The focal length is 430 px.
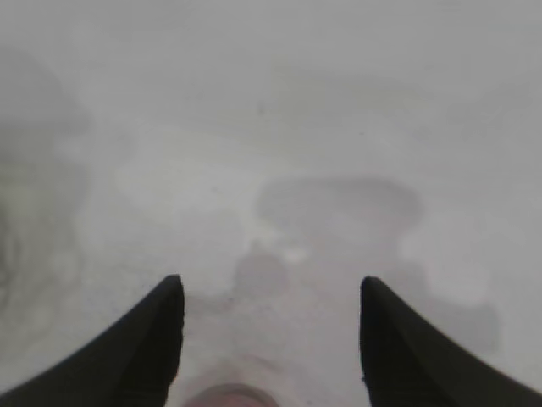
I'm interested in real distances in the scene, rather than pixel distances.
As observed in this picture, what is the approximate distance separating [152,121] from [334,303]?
13.8cm

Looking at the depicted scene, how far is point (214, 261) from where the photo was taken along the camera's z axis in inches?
8.85

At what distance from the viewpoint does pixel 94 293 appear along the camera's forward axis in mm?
233

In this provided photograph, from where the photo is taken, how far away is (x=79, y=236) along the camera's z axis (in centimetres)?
23.8

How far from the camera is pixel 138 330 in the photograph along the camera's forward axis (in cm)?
9.0

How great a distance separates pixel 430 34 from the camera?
22.3cm

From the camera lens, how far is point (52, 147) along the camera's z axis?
248 mm

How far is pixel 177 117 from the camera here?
23.8cm

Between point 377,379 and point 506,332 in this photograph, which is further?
point 506,332

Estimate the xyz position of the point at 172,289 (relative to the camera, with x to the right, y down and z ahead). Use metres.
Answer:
(-0.025, 0.024, 0.109)

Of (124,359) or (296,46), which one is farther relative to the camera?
(296,46)

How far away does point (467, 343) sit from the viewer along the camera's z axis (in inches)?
7.95

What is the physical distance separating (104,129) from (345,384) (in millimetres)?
184

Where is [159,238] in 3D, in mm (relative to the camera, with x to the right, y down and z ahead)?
(-61, 24, 231)

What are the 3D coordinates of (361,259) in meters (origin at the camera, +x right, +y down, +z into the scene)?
(0.043, 0.032, 0.214)

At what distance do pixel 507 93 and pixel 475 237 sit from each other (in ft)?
0.236

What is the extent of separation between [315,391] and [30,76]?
0.235 metres

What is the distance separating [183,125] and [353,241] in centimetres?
11.0

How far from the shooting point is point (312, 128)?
0.742 ft

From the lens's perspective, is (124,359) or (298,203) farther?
(298,203)

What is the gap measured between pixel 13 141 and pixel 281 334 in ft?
0.613
